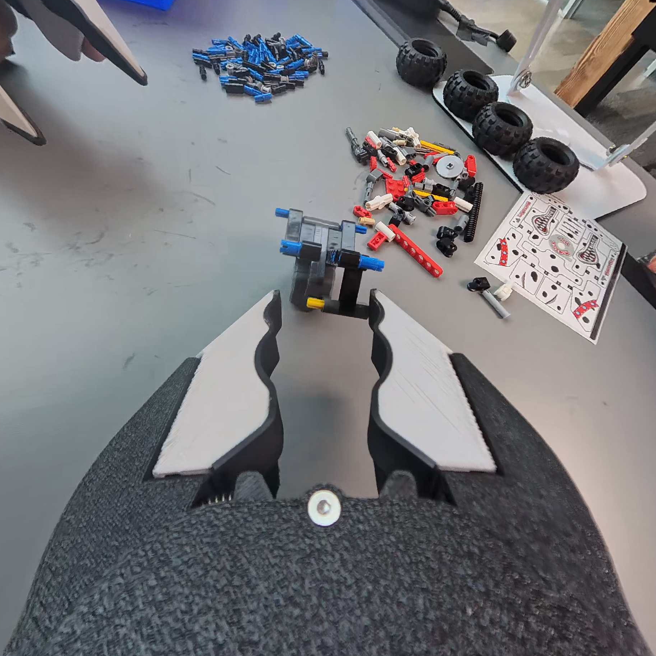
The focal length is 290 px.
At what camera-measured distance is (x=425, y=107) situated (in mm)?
311

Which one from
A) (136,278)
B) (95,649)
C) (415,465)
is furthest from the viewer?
(136,278)

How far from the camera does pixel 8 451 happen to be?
13.2cm

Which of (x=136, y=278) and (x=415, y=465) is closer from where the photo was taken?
(x=415, y=465)

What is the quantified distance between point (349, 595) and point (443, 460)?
0.106ft

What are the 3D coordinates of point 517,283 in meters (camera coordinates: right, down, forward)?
(0.150, -0.036, 0.228)

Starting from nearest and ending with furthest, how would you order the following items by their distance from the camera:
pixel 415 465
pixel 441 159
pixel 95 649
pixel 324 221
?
pixel 95 649, pixel 415 465, pixel 324 221, pixel 441 159

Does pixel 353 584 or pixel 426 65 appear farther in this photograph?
pixel 426 65

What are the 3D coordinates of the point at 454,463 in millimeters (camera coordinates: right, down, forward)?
(28, 29, 64)

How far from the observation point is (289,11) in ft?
1.14

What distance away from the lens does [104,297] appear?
167 mm

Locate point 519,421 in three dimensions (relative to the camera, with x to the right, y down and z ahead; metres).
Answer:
(0.048, 0.023, 0.073)

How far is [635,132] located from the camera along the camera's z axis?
1.91 metres

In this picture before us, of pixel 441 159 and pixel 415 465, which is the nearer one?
pixel 415 465

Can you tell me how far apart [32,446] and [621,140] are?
9.556ft

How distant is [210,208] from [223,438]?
7.41 inches

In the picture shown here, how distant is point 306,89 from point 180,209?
0.645ft

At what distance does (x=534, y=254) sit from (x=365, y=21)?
1.255 feet

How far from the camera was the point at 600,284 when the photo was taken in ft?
0.80

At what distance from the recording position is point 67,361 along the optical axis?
151 millimetres

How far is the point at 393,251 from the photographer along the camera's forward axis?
0.723 feet

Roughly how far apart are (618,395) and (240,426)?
25.9 cm

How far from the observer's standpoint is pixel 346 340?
18.3 cm
